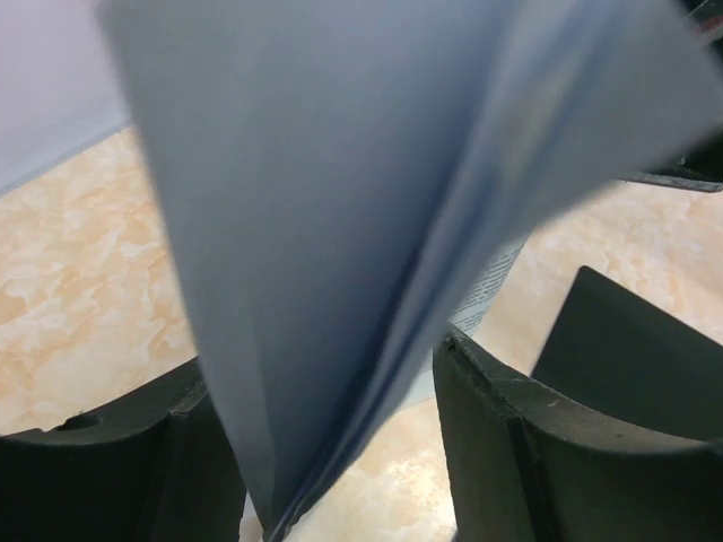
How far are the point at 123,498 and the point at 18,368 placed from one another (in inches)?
11.47

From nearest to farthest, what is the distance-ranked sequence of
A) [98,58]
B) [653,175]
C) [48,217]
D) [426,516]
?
[653,175] < [426,516] < [48,217] < [98,58]

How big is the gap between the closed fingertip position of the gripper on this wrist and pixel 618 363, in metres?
0.305

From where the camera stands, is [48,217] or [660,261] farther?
[660,261]

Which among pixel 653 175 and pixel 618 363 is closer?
pixel 653 175

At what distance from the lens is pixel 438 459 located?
1.007ft

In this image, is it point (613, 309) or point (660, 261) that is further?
point (660, 261)

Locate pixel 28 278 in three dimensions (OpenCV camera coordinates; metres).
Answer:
(-0.224, 0.005, 0.318)

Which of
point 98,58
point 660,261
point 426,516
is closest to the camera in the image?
point 426,516

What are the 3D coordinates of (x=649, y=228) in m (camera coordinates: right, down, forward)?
(0.273, -0.040, 0.469)

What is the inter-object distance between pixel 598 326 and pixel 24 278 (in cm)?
42.1

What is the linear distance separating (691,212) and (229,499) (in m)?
0.542

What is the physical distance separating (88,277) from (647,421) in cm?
40.5

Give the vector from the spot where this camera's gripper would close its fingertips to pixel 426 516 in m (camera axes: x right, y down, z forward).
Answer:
(0.043, 0.125, 0.137)

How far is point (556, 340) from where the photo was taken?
375 mm

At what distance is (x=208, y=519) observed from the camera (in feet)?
0.298

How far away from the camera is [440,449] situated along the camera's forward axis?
1.017 ft

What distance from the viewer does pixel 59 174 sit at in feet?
1.216

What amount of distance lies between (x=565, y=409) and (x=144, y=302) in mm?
303

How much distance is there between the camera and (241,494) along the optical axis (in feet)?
0.386

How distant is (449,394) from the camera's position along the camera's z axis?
125mm

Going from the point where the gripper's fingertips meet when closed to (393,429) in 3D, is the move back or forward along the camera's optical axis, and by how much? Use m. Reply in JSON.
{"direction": "forward", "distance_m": 0.162}

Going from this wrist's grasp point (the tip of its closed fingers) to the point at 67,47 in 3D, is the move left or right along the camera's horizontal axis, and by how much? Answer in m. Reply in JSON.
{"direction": "left", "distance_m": 0.211}

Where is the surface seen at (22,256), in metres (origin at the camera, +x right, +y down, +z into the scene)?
(-0.234, -0.010, 0.326)

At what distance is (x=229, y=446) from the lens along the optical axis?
4.10 inches

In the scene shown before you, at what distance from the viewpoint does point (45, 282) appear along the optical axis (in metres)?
0.319

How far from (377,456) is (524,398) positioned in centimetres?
23.1
